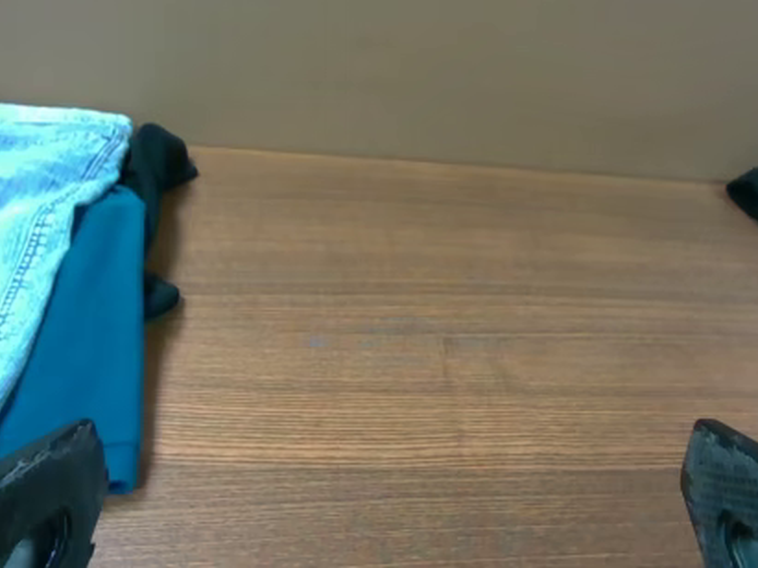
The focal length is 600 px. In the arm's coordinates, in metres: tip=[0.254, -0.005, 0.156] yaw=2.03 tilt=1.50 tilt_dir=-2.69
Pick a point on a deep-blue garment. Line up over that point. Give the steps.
Deep-blue garment: pixel (85, 347)
Where the gripper would land: below the image
Error right in the image ≈ -0.145 m
Error up in the image ≈ 0.171 m
Image right, in the arm's axes = (cos(yaw), sin(yaw)) = (cos(2.03), sin(2.03)) = (-0.443, 0.896)
Image up, in the arm's axes = (-sin(yaw), cos(yaw)) = (-0.896, -0.443)
Move = error right × image right + error up × image up = -0.145 × (-0.443, 0.896) + 0.171 × (-0.896, -0.443) = (-0.089, -0.206) m
Target = tip + move = (0.254, -0.005) + (-0.089, -0.206) = (0.165, -0.211) m
Distance to move = √((-0.089)² + (-0.206)²) = 0.224 m
Lined up before moving (within 0.02 m)? 0.224 ≥ 0.02, so no
